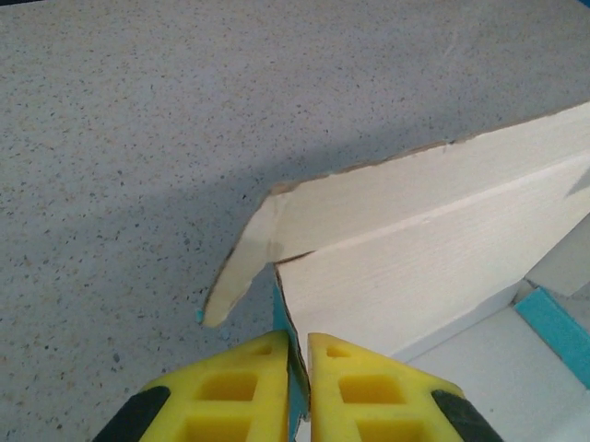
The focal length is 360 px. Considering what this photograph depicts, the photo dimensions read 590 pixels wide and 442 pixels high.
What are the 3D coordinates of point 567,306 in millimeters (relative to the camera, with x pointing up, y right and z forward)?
(-63, 200, 261)

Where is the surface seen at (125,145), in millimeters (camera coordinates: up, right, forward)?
(62, -140, 296)

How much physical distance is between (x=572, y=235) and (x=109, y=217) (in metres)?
0.291

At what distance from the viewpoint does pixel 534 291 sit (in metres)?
0.225

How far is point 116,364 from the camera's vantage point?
21.0 cm

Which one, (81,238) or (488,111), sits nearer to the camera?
(81,238)

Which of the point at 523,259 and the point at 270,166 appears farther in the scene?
the point at 270,166

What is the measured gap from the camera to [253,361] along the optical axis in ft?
0.242

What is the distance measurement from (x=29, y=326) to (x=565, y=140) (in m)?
0.282

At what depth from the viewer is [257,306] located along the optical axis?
0.238 m

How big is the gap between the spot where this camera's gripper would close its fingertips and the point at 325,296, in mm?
16

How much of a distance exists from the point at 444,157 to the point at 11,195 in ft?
0.987

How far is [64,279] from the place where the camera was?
0.233 meters

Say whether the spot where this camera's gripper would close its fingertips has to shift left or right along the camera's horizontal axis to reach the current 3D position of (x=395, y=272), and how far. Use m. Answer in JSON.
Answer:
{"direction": "right", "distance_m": 0.030}

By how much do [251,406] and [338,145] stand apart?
0.934 feet

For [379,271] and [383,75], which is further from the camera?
[383,75]

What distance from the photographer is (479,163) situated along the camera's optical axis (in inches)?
3.67

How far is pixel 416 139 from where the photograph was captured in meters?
0.336

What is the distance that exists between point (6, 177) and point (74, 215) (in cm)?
6.6

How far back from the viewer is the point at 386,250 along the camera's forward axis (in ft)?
0.325

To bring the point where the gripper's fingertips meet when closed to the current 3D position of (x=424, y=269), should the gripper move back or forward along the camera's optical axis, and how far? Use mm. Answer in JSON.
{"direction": "forward", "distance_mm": 30}

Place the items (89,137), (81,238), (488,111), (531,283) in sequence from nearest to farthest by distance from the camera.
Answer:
(531,283)
(81,238)
(89,137)
(488,111)

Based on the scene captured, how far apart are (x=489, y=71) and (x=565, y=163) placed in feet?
1.144

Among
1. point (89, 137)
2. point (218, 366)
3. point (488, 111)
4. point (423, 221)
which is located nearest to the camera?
point (218, 366)

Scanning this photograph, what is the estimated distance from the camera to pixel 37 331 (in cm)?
21.5

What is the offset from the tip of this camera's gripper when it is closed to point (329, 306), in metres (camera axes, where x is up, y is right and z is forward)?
(0.009, 0.009, 0.012)

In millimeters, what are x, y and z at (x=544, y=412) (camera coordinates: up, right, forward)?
(-115, 149, 213)
